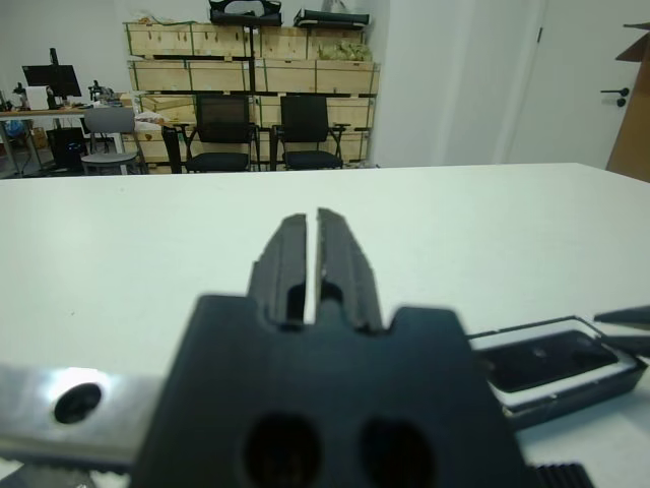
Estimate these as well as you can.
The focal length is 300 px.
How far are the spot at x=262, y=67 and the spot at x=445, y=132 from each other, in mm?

About 1657 mm, straight-line.

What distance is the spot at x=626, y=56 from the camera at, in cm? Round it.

Maybe 167 cm.

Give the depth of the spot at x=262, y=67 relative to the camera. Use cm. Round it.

About 245 cm.

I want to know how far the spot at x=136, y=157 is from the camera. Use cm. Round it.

Depth: 242 cm.

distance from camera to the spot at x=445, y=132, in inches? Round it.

Looks like 104 in.

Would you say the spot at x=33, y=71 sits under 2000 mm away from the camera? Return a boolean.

False

